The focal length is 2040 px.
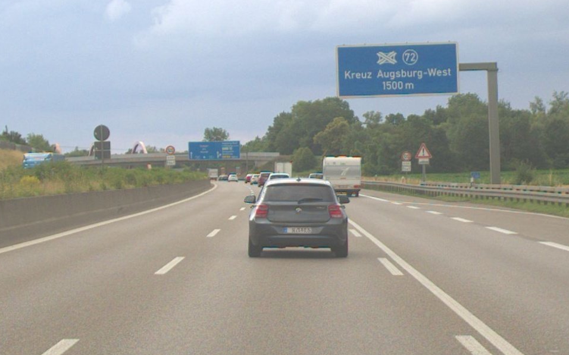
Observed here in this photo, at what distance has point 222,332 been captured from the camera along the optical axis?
19.1 metres

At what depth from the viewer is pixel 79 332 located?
19.3m

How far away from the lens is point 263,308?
2230cm

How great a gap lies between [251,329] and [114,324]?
1.53 m

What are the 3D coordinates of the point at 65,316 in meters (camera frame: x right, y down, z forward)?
(-2.26, 1.43, 21.04)

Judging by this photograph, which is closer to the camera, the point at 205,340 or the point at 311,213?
the point at 205,340

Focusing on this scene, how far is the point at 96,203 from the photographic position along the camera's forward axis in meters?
60.3

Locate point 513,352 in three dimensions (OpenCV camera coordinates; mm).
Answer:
(1928, 1463, 17129)

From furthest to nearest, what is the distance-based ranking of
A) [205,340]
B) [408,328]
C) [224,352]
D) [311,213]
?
[311,213]
[408,328]
[205,340]
[224,352]

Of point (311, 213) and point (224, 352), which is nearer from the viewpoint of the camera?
point (224, 352)

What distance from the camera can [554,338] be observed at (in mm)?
18555

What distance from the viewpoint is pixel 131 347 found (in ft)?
57.8

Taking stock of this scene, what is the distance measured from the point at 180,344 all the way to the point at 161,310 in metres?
4.43

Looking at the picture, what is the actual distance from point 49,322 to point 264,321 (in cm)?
212

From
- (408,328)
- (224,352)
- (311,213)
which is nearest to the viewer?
(224,352)

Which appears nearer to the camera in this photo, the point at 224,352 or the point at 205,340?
the point at 224,352

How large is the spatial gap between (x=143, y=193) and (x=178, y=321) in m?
57.9

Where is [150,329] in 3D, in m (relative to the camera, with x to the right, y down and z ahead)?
(-1.27, 1.44, 19.38)

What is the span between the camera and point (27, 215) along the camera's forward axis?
45.5 meters

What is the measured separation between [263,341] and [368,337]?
40.2 inches

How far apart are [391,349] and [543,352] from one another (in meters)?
1.29

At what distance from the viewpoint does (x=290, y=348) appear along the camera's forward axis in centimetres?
1742

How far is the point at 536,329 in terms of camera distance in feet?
63.7
